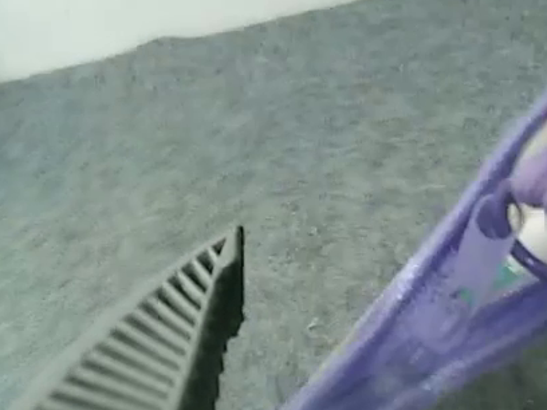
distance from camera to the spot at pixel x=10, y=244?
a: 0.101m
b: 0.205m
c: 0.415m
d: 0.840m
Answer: c
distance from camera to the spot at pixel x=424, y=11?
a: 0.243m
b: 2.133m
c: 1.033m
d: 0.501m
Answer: d
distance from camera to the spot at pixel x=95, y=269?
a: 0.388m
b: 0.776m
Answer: a
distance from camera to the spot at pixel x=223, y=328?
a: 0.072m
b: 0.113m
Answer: b
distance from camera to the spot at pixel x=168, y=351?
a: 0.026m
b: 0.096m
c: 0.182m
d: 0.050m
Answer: b
